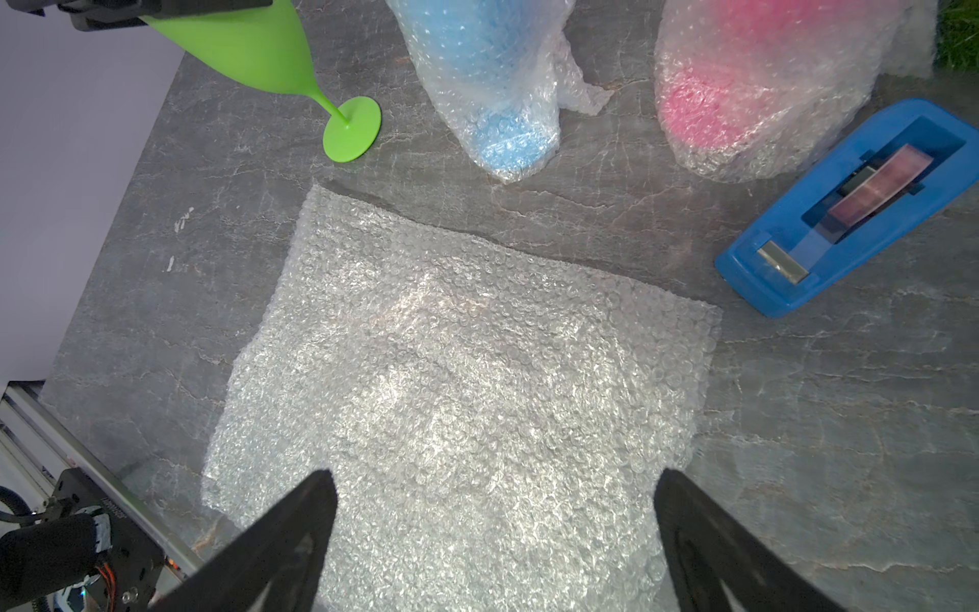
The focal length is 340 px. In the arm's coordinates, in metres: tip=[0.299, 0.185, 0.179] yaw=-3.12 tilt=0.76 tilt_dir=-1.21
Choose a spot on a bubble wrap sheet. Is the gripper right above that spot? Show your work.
Bubble wrap sheet: at (487, 381)
Going straight down, the gripper lands at: (563, 429)
Gap right in the image: about -0.058 m
Gap up in the image: about 0.032 m
Image right, in the arm's axes = (cos(yaw), sin(yaw)) = (cos(-3.12), sin(-3.12)) = (-1.000, -0.022)
Image up, in the arm's axes = (-sin(yaw), cos(yaw)) = (0.022, -1.000)
Move = gap right * image right + gap up * image up = -0.058 * (-1.000, -0.022) + 0.032 * (0.022, -1.000) = (0.059, -0.031) m
New position = tip + move = (0.299, 0.185) + (0.059, -0.031) = (0.358, 0.154) m
Length of the move = sqrt(0.059^2 + (-0.031)^2) = 0.067 m
Lined up (within 0.02 m)? 0.067 >= 0.02, so no
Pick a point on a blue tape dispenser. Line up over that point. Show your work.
Blue tape dispenser: at (895, 189)
Going straight down, the gripper lands at: (563, 429)
Gap right in the image: about 0.175 m
Gap up in the image: about 0.117 m
Image right, in the arm's axes = (cos(yaw), sin(yaw)) = (cos(-3.12), sin(-3.12)) = (-1.000, -0.022)
Image up, in the arm's axes = (-sin(yaw), cos(yaw)) = (0.022, -1.000)
Move = gap right * image right + gap up * image up = 0.175 * (-1.000, -0.022) + 0.117 * (0.022, -1.000) = (-0.172, -0.121) m
New position = tip + move = (0.299, 0.185) + (-0.172, -0.121) = (0.127, 0.064) m
Length of the move = sqrt((-0.172)^2 + (-0.121)^2) = 0.210 m
Lined up before moving (within 0.02 m)? 0.210 >= 0.02, so no
